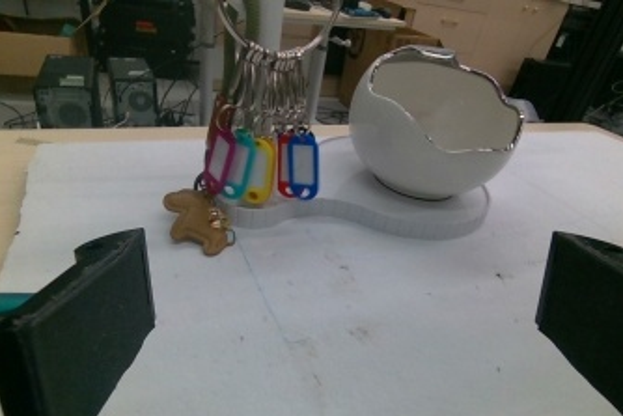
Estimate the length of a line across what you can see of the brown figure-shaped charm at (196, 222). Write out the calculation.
Physical span ≈ 3.9 cm
Opposite edges: (170, 228), (227, 216)
Span in the image = √((227 − 170)² + (228 − 216)²) = 58 px
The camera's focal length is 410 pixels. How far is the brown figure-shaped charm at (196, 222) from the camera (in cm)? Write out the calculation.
Depth = focal length × physical span ÷ span in the image = 410 × 3.9 ÷ 58 = 27.6 cm
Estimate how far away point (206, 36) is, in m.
1.662
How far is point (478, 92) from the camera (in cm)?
35.5
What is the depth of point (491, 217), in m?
0.359
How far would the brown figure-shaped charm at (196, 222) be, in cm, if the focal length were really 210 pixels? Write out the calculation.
Depth = focal length × physical span ÷ span in the image = 210 × 3.9 ÷ 58 = 14.1 cm
